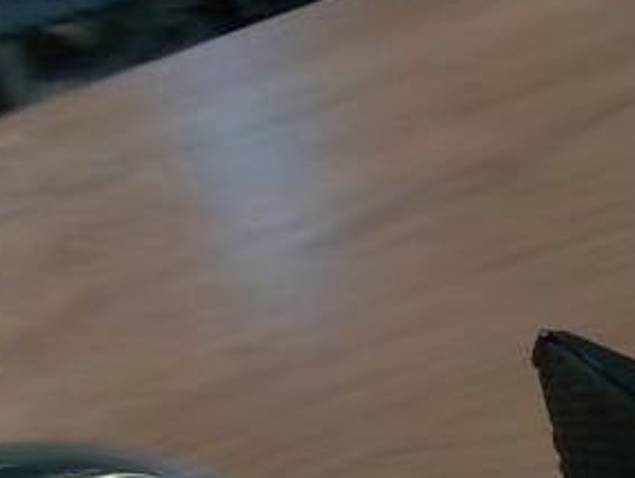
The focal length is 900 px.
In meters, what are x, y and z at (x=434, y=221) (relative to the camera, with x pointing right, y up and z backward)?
(0.039, 0.006, -0.324)

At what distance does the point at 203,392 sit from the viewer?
0.27 meters

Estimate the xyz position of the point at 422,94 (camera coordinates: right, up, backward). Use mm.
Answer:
(45, 64, -409)

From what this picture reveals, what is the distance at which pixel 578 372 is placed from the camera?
10.4 centimetres

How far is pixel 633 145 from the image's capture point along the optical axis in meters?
0.33

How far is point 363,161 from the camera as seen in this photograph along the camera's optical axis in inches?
14.69

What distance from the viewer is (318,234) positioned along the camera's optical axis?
33.5 cm

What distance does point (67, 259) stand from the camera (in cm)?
37.0

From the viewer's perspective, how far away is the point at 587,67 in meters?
0.39

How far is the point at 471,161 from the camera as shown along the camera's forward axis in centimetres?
35.1

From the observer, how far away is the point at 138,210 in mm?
389

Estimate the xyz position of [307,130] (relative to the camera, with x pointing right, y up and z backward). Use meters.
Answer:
(-0.006, 0.049, -0.410)
